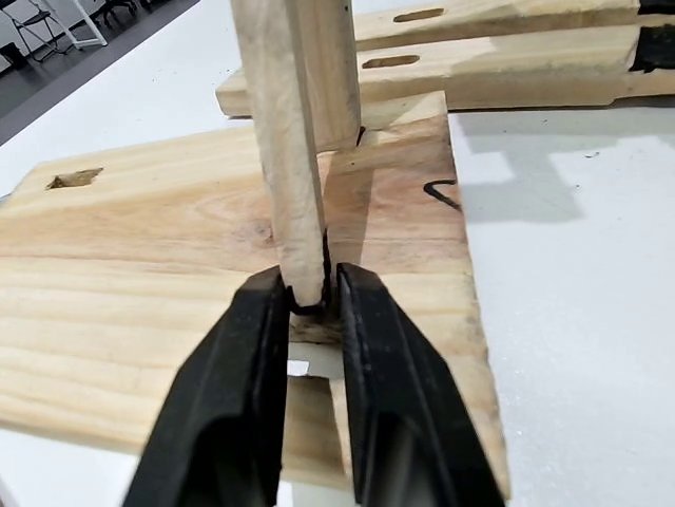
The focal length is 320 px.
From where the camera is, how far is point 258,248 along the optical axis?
12.4 centimetres

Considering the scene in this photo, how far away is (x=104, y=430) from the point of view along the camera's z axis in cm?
9.3

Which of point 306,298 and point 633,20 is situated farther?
point 633,20

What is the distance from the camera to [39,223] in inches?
6.55

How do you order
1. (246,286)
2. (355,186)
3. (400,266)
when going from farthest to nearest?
(355,186) → (400,266) → (246,286)

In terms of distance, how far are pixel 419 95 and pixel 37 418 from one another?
213 mm

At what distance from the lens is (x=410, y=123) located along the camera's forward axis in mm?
157

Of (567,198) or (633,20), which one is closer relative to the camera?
(567,198)

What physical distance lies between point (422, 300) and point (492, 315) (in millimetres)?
28

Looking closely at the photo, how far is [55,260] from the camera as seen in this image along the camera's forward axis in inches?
5.60

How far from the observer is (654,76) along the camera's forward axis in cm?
14.7

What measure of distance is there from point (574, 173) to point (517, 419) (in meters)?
0.107

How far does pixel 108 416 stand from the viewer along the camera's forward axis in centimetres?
9.4

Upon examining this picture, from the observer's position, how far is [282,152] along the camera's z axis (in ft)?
0.245

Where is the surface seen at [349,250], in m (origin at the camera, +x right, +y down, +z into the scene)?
(0.007, -0.005, 0.113)

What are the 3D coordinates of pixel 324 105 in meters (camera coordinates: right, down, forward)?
(-0.003, -0.068, 0.138)

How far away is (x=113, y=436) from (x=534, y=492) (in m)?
0.115

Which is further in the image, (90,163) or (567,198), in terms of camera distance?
(90,163)

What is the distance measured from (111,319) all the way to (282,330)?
0.260ft

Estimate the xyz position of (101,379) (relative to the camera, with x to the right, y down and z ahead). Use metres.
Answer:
(-0.072, 0.037, 0.102)

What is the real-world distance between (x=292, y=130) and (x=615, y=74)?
17.5 centimetres

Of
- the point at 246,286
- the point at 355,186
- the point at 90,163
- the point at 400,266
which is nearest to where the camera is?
the point at 246,286

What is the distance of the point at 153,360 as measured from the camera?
10.2cm
